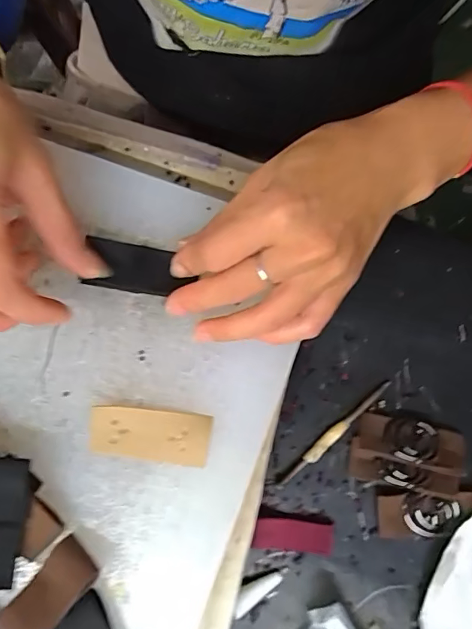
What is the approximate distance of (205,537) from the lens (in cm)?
23.9

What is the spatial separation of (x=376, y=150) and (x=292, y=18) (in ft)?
0.314

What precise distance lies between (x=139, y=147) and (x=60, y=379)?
15.0 centimetres

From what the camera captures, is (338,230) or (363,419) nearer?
(338,230)

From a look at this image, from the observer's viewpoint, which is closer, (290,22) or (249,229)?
(249,229)

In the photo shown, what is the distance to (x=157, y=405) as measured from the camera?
250 millimetres

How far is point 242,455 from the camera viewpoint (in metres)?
0.244

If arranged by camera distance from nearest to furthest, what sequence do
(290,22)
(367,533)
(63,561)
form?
1. (63,561)
2. (290,22)
3. (367,533)

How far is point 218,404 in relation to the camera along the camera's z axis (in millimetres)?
249

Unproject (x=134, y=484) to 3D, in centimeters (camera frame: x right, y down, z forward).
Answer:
(-5.5, 9.1, 24.6)

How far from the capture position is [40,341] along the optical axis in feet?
0.835

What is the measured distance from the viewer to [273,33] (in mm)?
270

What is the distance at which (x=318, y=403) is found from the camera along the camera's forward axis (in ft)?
0.970

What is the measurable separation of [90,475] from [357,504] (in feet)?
0.534

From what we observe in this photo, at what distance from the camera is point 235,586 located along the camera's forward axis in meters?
0.256

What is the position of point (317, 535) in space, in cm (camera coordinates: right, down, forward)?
(5.0, 13.5, 28.0)

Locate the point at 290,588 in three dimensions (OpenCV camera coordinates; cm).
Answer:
(3.3, 16.7, 27.9)

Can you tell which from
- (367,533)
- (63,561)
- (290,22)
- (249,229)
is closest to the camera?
(249,229)

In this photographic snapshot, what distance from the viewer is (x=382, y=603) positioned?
279 millimetres

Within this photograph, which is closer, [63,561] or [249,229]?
[249,229]

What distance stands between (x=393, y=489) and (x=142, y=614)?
15.9cm

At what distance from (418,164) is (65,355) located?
0.207m

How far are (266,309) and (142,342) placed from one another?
0.246 feet
